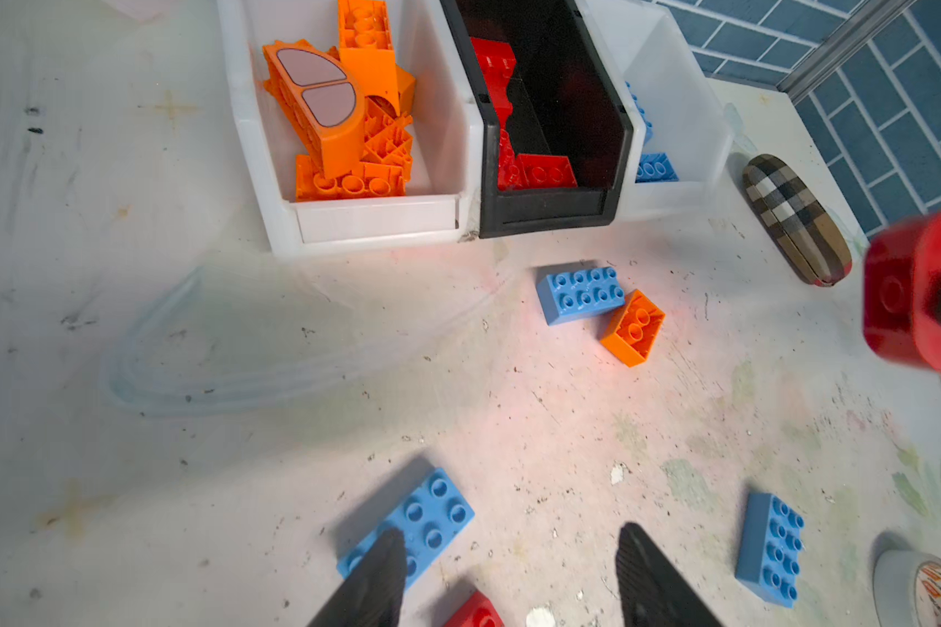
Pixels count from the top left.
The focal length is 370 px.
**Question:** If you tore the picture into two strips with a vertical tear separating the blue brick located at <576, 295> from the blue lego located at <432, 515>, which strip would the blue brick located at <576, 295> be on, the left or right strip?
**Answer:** right

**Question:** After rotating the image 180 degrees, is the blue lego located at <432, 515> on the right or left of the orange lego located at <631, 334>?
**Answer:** right

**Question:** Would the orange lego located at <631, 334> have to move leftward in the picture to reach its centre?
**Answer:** yes

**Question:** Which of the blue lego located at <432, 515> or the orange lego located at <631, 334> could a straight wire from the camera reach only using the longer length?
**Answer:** the orange lego

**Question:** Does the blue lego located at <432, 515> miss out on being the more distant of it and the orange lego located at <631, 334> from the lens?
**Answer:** yes

